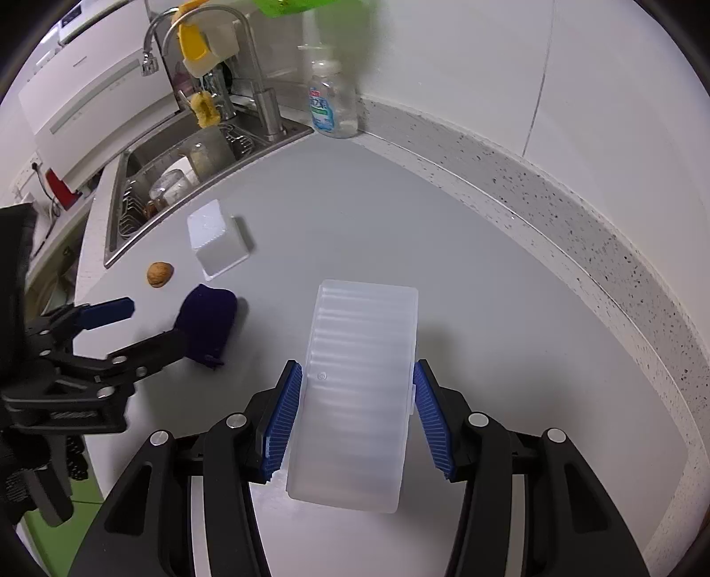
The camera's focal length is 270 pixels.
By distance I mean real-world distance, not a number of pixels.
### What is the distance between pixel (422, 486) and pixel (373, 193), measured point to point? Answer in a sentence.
I'd say 27.6 centimeters.

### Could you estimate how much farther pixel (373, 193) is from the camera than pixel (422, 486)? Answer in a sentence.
It's 13.9 centimeters deeper.

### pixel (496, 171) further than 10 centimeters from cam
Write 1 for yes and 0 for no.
1

